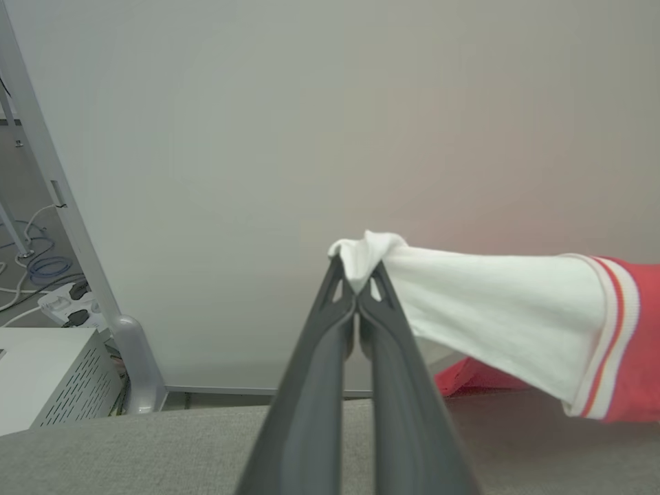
Estimate, in the real 3D scene, the distance from the pale wall panel seen at (316, 137) to the spot at (157, 392). In centimetres, please. -> 49 centimeters
The spot at (216, 346) vs the spot at (164, 150), which is nearer the lens? -> the spot at (164, 150)
At what distance from the camera does the spot at (147, 443) appear? In centimetres, please. -> 26 centimeters
